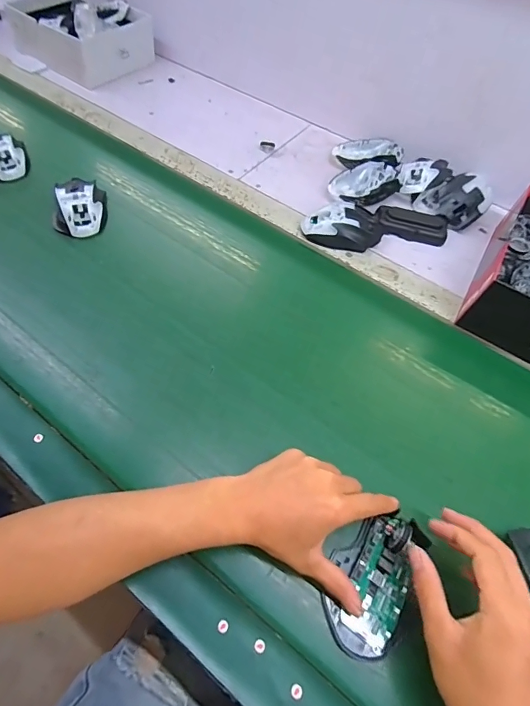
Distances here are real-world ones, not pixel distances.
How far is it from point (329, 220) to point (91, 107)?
512mm

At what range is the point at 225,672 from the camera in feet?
1.11

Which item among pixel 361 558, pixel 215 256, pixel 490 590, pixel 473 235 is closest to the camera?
pixel 490 590

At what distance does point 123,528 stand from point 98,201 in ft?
1.44

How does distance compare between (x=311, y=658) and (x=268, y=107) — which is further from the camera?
(x=268, y=107)

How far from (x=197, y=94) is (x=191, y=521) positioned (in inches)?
31.63

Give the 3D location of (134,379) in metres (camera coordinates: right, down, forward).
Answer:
(-0.146, 0.028, 0.444)

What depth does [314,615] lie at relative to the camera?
0.37 m

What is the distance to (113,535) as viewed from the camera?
316mm

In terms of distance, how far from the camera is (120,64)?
2.465 ft

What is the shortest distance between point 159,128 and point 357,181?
37.6 centimetres

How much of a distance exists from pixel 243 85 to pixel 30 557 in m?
0.90

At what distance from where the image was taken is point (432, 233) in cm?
61.7

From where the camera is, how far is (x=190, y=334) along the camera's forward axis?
476 mm

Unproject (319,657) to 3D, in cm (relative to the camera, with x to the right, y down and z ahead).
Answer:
(4.1, 24.0, 35.5)

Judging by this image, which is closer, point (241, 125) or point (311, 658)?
point (311, 658)

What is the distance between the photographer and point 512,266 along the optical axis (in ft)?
1.76

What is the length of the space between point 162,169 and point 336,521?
575mm

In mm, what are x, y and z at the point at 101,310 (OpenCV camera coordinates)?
(-203, -54, 482)

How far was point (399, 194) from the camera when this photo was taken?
0.66m

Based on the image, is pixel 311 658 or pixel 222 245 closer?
pixel 311 658

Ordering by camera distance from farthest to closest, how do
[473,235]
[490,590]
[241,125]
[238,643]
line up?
1. [241,125]
2. [473,235]
3. [238,643]
4. [490,590]

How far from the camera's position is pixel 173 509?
0.34 metres
